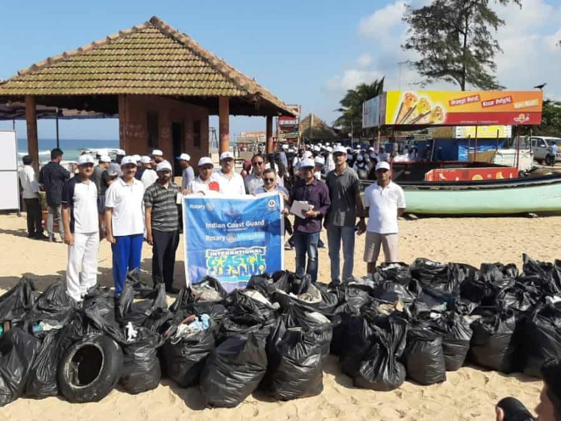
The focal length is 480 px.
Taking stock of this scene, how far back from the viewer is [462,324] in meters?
4.25

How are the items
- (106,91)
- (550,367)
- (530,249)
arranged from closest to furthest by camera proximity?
1. (550,367)
2. (530,249)
3. (106,91)

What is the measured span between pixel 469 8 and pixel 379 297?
35.7 m

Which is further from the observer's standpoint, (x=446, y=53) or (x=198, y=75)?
(x=446, y=53)

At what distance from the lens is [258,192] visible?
6876mm

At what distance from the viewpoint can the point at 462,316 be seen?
4.44 metres

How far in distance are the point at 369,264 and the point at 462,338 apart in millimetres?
2119

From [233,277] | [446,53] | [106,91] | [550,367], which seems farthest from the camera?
[446,53]

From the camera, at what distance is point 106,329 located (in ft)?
12.4

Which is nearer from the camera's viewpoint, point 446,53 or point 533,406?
point 533,406

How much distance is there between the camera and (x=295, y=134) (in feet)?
155

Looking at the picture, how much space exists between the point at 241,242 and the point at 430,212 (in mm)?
7795

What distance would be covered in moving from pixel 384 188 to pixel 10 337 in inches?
165

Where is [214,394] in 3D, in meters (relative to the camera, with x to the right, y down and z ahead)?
(-0.49, 1.35, 3.51)

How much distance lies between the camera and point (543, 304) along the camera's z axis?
456 centimetres

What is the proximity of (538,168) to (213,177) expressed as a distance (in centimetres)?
2123

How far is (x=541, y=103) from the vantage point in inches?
551

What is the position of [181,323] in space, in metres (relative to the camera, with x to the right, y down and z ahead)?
(-0.86, 0.98, 4.14)

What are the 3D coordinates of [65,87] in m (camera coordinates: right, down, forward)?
(-5.35, -3.06, 11.75)

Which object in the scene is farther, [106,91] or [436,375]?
[106,91]

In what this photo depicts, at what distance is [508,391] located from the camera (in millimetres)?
3894

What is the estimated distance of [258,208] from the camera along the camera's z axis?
5.94 metres

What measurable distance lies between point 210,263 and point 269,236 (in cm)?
81
